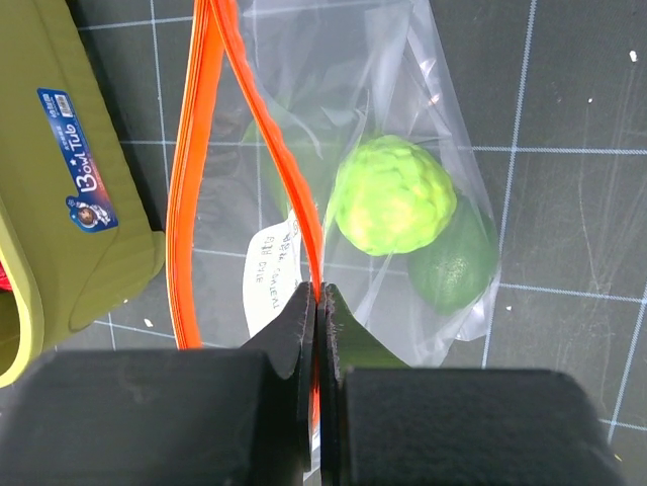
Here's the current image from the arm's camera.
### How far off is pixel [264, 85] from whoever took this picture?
34.8 cm

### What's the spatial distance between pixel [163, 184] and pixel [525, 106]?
33.4 cm

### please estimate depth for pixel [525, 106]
28.5 cm

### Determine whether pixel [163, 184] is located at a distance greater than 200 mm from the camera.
yep

